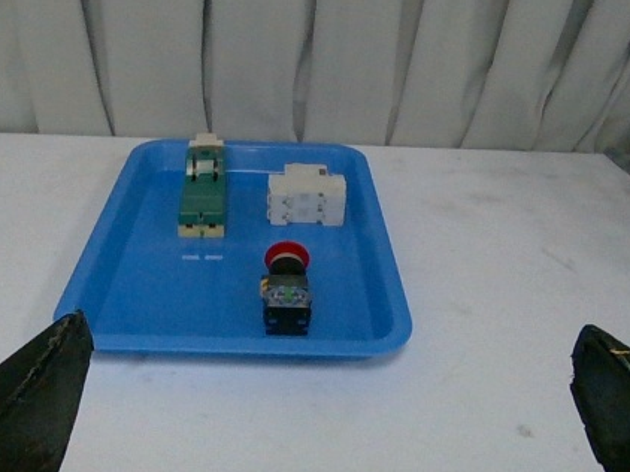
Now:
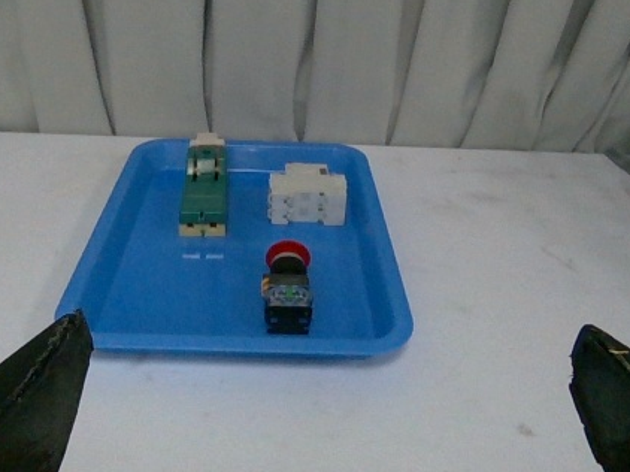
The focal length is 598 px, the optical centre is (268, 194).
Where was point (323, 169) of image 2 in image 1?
[322, 170]
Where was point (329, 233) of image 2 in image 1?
[328, 234]
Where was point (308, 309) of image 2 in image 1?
[307, 310]
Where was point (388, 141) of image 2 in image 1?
[388, 141]
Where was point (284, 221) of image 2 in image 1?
[283, 222]
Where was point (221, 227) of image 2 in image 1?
[220, 228]
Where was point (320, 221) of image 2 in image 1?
[319, 222]
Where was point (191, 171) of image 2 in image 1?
[190, 171]
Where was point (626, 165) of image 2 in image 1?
[625, 164]
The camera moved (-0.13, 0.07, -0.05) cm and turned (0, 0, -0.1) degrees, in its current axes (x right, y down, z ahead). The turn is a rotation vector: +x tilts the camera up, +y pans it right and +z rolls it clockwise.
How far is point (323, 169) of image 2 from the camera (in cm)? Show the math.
Match in image 1: (322, 170)
Lens distortion: small
With the camera's turn undone = (322, 170) rotated by (0, 0, 0.1) degrees = (322, 170)
Shift in x = 322 - 323 = -1 px, too small to triangulate
Estimated depth ≈ 62.1 cm
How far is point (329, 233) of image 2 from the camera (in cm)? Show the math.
Match in image 1: (328, 234)
Lens distortion: small
With the camera's turn undone = (328, 234) rotated by (0, 0, 0.1) degrees = (328, 234)
Shift in x = 328 - 329 = -1 px, too small to triangulate
Estimated depth ≈ 58.6 cm
